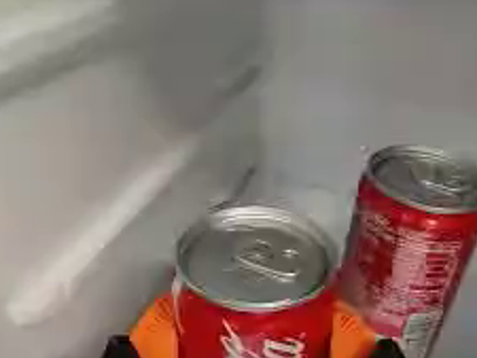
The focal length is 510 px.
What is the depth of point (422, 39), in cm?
34.1
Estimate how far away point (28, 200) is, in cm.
16.4
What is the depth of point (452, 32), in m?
0.334
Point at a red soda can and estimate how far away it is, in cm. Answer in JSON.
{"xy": [255, 265], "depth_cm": 16.2}
